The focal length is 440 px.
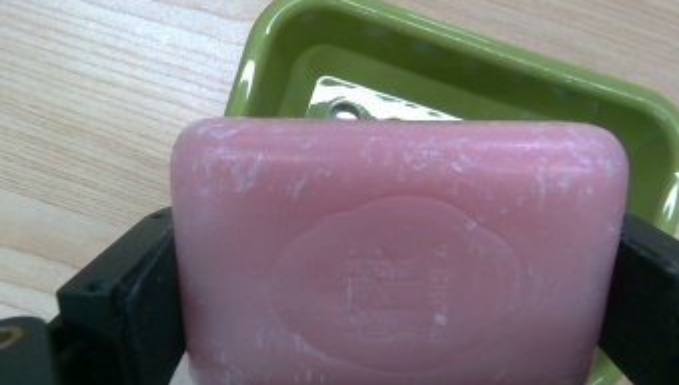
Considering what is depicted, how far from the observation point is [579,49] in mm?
157

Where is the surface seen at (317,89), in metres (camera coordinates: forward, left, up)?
(0.145, 0.007, 0.034)

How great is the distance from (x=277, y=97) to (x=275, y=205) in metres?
0.075

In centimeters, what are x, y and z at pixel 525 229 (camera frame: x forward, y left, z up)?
(6.6, -2.9, -0.6)

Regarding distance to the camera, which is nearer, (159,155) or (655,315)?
(655,315)

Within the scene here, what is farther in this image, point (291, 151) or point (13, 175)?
point (13, 175)

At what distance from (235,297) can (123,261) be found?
0.72 inches

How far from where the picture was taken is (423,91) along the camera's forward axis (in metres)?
0.142

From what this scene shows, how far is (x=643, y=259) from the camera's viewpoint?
70 mm

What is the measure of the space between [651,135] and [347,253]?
10.8cm

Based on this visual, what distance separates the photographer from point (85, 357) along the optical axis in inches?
2.51

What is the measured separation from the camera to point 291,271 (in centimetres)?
6.9

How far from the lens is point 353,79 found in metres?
0.144

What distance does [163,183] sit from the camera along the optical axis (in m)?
0.154

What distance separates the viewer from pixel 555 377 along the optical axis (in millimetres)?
72

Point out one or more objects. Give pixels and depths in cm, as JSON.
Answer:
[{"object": "pink soap bar", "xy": [397, 261], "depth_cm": 6.8}, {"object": "green soap dish", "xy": [577, 99], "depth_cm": 12.4}]

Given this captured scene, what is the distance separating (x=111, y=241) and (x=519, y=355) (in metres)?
0.139
